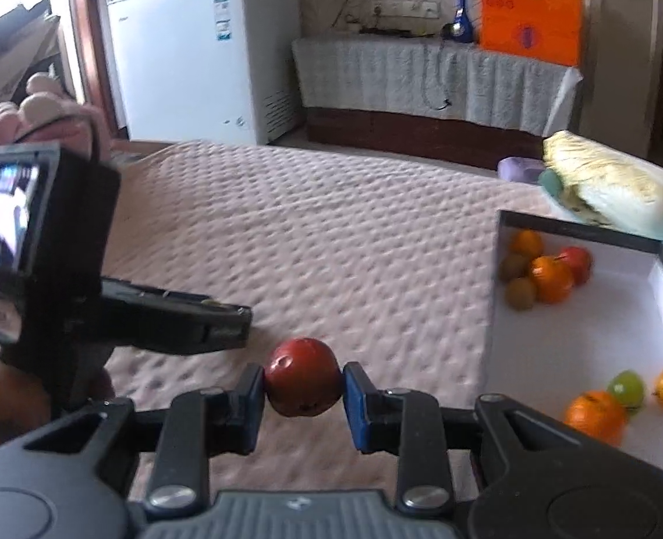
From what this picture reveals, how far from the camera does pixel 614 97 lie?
1619mm

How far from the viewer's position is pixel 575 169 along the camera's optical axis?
0.440 meters

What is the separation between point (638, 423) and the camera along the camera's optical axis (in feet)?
0.721

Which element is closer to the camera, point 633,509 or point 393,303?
point 633,509

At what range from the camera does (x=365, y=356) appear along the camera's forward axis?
29.2 centimetres

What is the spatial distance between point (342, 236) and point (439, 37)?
1784 millimetres

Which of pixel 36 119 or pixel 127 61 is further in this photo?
pixel 127 61

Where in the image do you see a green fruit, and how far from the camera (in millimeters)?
(626,387), 219 millimeters

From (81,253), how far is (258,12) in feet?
6.175

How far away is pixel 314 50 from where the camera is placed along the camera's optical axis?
5.780ft

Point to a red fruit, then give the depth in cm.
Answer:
[303,386], 13.7 cm

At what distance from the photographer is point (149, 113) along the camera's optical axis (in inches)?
78.77

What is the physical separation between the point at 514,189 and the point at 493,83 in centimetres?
128.4

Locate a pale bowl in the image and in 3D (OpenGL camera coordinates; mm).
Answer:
[550, 182], at (264, 103, -463)

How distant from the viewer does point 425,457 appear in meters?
0.069

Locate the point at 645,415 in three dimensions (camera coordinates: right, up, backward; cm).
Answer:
(21.5, -9.8, -22.4)

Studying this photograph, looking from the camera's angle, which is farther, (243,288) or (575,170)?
(575,170)

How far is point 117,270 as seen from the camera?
38.0 cm

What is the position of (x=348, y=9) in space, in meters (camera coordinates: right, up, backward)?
(0.112, 1.356, -1.961)

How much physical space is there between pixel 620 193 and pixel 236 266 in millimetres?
405
